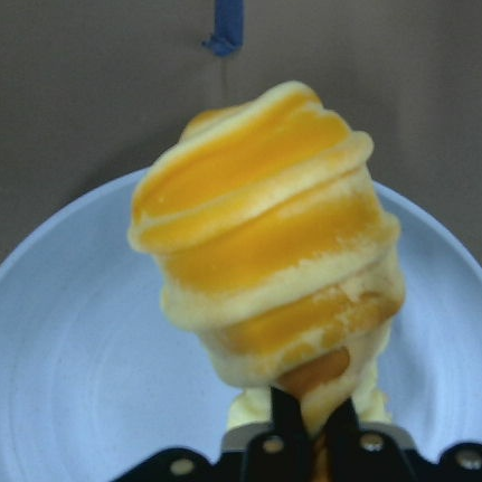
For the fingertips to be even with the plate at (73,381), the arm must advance 3 centimeters.
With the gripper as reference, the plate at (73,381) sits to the left.
